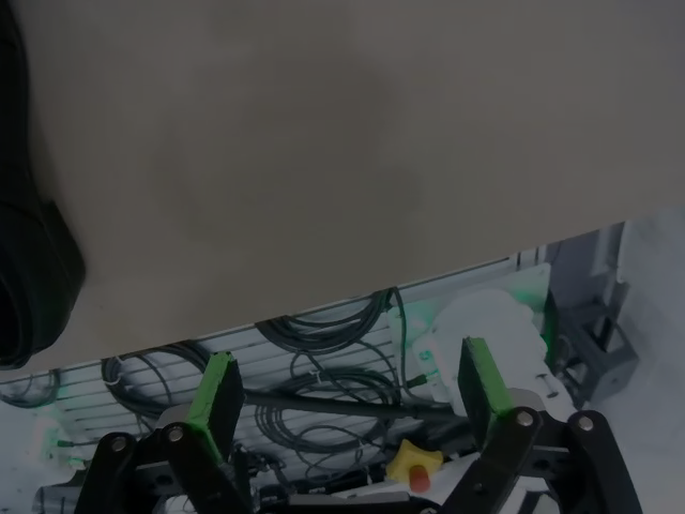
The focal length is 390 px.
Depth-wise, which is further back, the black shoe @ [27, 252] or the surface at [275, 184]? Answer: the surface at [275, 184]
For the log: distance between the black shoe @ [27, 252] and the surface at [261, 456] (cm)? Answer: 59.2 cm
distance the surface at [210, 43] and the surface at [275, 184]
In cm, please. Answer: 9.8 cm
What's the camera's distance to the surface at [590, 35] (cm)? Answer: 20.6 cm
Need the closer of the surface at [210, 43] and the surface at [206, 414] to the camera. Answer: the surface at [206, 414]
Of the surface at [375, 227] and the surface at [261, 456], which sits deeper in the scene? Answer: the surface at [261, 456]
